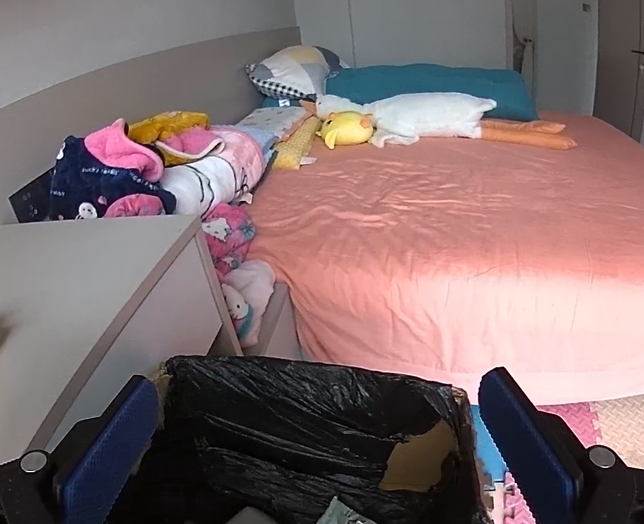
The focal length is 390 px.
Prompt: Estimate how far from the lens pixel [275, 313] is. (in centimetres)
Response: Roughly 80.0 centimetres.

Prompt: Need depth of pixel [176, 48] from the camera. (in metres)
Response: Roughly 1.153 metres.

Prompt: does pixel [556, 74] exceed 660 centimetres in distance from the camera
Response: No.

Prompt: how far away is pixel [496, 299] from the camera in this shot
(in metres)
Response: Roughly 0.792 metres.

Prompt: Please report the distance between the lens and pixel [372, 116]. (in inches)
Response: Roughly 58.7 inches.

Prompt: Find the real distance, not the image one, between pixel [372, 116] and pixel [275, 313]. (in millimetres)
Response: Roughly 1018 millimetres.

